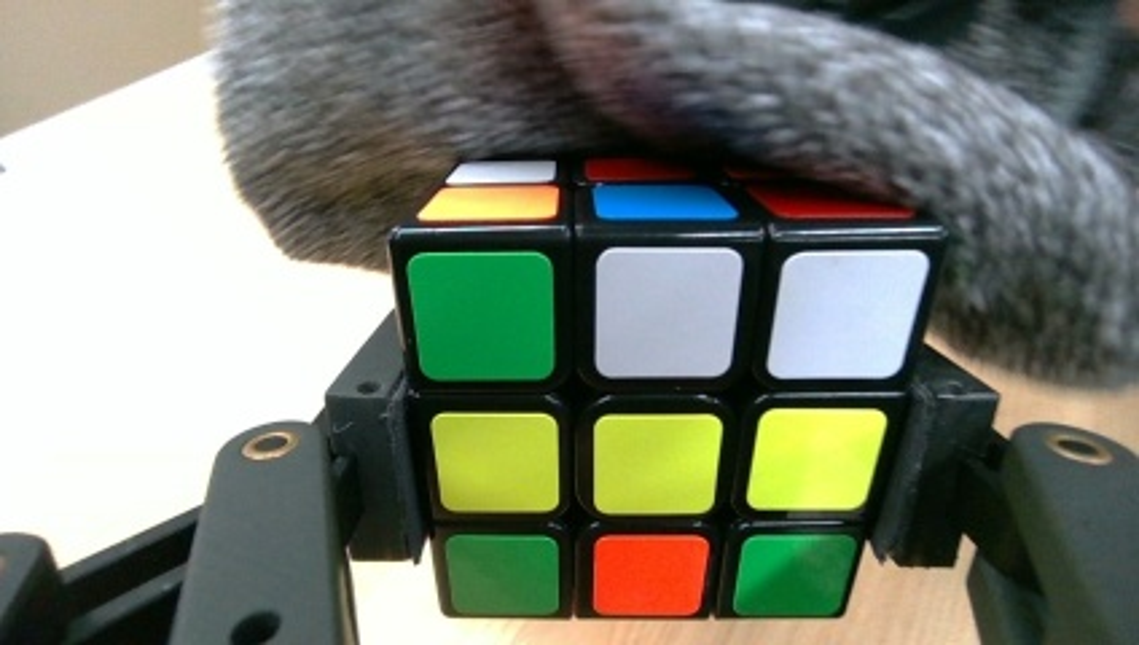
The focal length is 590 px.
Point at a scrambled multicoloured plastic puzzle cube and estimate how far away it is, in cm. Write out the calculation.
Pixel: (662, 313)
Edge pixels: (412, 388), (903, 388)
Span in the image = 903 − 412 = 491 px
True span ≈ 6.1 cm
Distance from the camera = focal length × true span ÷ span in the image = 590 × 6.1 ÷ 491 = 7.3 cm
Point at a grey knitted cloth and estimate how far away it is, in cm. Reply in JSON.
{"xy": [979, 127], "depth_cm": 7.6}
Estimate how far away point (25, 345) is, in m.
0.26
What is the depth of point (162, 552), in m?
0.06
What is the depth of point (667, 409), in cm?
7.3
